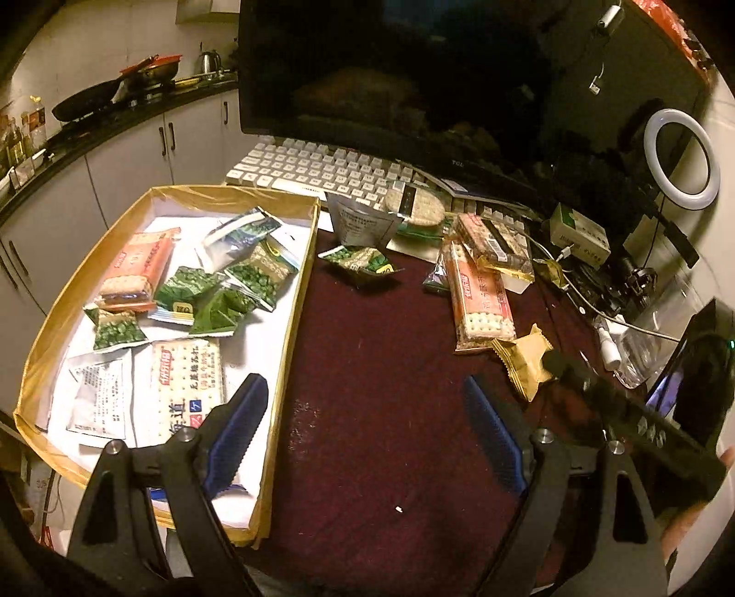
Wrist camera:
### For this image, determine the depth of the orange cracker pack located at (478, 299). Measure in centimeters. Digits only.
24.3

### Depth order question: does the dark monitor located at (414, 69) come after the maroon tablecloth located at (381, 368) going away from the camera? Return a boolean.
True

### Which is closer: the yellow wrapped snack located at (524, 363), the white cracker pack located at (189, 372)?
white cracker pack

### From the camera's point of view, is the white keyboard located at (313, 170) more than 20 cm away? Return a boolean.
True

### distance from camera to pixel (362, 256) (centimeters)? Digits only.
25.8

